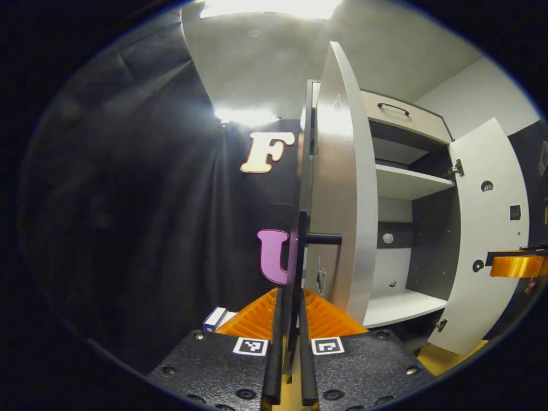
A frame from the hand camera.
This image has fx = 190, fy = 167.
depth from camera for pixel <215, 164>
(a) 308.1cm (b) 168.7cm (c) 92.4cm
(c)
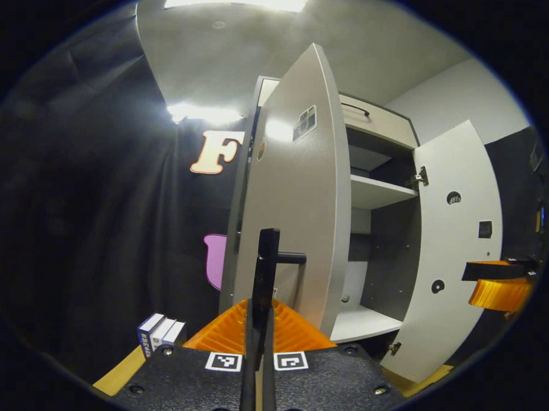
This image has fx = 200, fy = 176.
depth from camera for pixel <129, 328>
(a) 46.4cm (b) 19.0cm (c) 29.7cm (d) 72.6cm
(a)
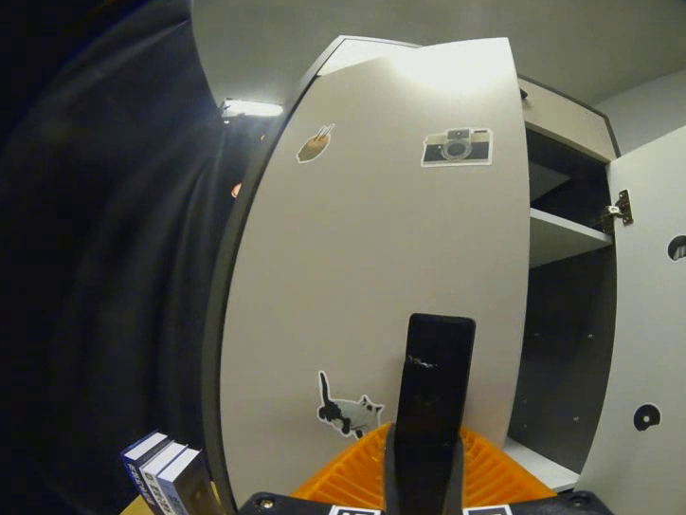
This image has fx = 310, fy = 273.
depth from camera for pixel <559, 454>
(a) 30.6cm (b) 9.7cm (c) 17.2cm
(a)
